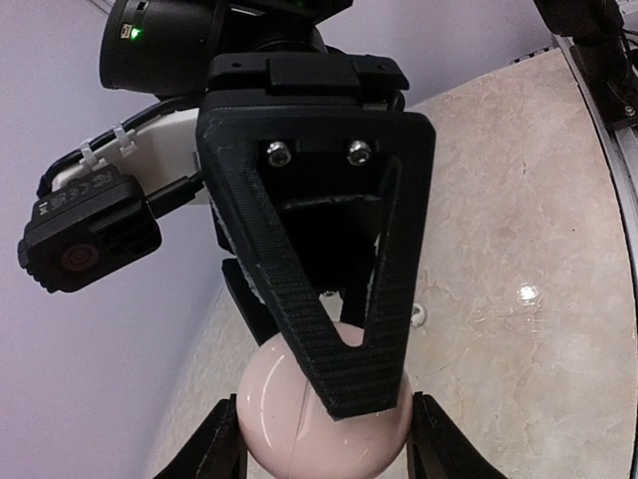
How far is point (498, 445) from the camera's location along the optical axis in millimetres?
215

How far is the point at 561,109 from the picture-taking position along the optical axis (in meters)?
0.35

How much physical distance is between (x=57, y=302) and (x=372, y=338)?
2.220 feet

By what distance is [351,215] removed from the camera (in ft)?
0.36

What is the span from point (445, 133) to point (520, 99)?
0.13 metres

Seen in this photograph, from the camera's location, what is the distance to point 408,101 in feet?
2.26

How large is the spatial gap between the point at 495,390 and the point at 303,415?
23.7 cm

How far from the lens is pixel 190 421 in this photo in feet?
1.72

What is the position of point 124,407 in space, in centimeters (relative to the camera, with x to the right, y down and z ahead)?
(-38.6, 33.0, 56.7)

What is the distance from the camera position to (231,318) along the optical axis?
629 mm

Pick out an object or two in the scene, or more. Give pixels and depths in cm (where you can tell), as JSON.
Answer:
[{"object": "case", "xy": [300, 438], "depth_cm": 7.7}, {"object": "earbud", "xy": [419, 315]}]

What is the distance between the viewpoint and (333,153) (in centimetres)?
9.0

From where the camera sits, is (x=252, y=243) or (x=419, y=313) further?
(x=419, y=313)

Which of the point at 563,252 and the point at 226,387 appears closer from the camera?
the point at 563,252

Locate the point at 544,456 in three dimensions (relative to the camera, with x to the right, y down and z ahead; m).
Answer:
(0.163, 0.156, 0.184)

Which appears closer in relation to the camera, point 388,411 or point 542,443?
point 388,411

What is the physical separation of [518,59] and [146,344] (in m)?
0.88

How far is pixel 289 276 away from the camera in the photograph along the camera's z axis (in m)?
0.08
